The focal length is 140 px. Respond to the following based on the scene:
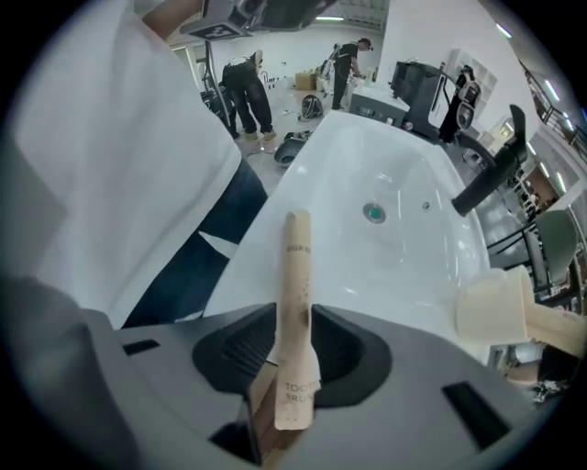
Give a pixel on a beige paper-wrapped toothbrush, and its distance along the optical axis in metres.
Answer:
[295,267], 0.123 metres

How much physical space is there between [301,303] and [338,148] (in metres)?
0.299

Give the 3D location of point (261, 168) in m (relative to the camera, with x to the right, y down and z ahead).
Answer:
(-0.405, -0.802, 1.499)

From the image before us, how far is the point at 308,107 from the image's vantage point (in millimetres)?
1863

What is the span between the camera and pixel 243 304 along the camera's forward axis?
0.129 meters

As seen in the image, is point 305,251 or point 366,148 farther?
point 366,148

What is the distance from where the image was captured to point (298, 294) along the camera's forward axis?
11.5 cm

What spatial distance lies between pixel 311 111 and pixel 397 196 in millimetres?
2681

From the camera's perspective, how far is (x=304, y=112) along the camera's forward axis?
1.926 m

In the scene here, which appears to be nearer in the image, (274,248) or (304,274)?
(304,274)

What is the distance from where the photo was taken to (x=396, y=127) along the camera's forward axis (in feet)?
2.363

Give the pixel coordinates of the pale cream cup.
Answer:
[494,307]

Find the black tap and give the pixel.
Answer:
(491, 179)

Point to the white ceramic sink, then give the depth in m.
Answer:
(404, 175), 0.248 m

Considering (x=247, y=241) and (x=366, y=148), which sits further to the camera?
(x=366, y=148)

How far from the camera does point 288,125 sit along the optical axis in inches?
74.59

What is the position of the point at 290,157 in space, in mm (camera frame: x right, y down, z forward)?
(-70, -918, 1469)

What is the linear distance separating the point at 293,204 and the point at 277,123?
8.473 feet

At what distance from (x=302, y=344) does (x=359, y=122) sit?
521 millimetres

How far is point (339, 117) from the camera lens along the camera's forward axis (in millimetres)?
323

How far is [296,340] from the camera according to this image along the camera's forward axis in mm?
101
